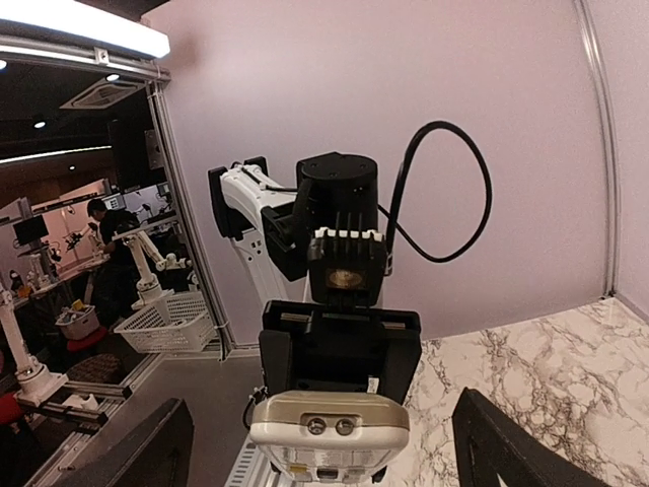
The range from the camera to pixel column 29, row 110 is 116 in.
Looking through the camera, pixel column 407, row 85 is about 26 in away.
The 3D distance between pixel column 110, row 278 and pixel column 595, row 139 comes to 145 in.
